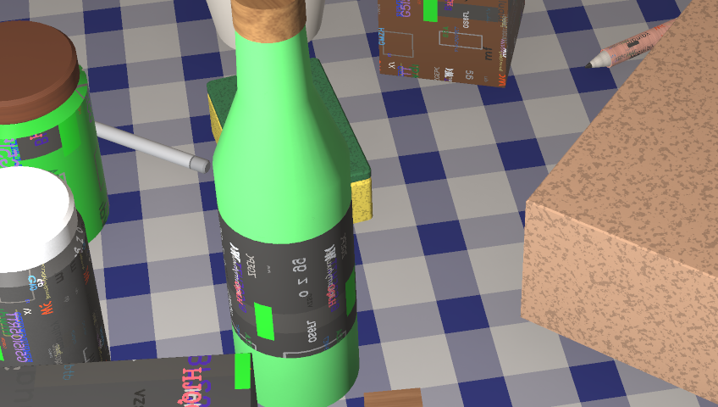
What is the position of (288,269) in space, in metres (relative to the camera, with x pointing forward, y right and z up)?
(0.781, -0.031, -0.029)

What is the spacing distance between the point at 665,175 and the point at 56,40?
306mm

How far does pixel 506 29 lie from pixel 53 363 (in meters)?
0.326

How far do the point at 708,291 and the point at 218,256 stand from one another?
263 millimetres

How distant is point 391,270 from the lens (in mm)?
916

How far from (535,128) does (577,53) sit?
7.1 centimetres

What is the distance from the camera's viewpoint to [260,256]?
778mm

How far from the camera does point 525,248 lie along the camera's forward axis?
0.854 metres

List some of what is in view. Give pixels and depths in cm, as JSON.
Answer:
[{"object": "bottle", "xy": [286, 215], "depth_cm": 75.8}]

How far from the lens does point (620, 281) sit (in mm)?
830

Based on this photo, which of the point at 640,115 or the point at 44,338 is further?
the point at 640,115

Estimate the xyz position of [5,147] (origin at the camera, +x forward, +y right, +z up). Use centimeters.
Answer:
(86.4, -17.2, 2.7)

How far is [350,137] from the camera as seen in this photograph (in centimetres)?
93.6

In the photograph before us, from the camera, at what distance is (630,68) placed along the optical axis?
1.026m

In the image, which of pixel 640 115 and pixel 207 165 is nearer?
pixel 640 115

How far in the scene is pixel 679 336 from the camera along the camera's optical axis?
830 mm

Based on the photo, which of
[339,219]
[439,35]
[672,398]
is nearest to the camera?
[339,219]

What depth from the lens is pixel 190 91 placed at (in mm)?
1023
